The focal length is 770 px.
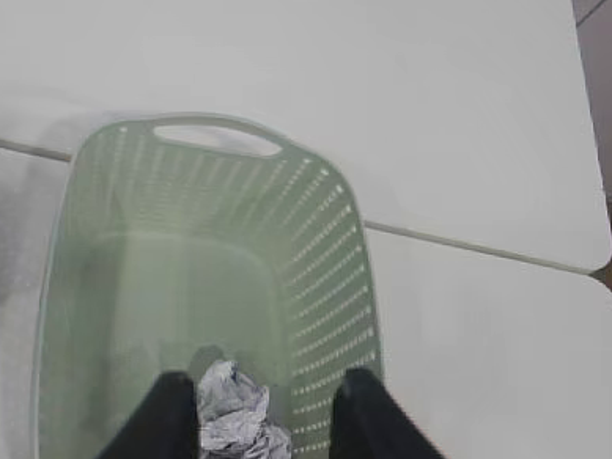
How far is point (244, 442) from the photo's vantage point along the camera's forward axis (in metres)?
0.363

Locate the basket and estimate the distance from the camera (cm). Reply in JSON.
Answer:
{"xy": [77, 275], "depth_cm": 41.8}

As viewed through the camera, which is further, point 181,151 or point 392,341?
point 392,341

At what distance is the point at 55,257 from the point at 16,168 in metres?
0.120

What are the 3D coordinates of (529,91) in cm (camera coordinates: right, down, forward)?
(17.9, -11.1, 63.3)

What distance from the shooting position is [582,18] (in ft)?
3.789

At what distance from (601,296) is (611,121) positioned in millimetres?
904

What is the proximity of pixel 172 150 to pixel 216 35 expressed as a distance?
0.169 m

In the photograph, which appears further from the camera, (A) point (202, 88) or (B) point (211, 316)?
(A) point (202, 88)

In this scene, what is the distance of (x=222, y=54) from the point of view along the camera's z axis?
53.2cm

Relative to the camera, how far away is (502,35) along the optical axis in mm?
652

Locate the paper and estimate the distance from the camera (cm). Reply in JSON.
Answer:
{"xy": [243, 436], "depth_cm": 36.1}

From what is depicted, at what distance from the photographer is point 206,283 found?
1.473 feet

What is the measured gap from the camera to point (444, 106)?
1.937 feet

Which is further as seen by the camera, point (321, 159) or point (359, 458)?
point (321, 159)

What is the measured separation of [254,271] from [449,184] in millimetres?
173

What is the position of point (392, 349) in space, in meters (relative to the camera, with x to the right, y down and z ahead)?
(0.053, 0.075, 0.481)

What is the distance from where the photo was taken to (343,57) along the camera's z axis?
0.573 metres

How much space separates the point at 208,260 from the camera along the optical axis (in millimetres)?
456
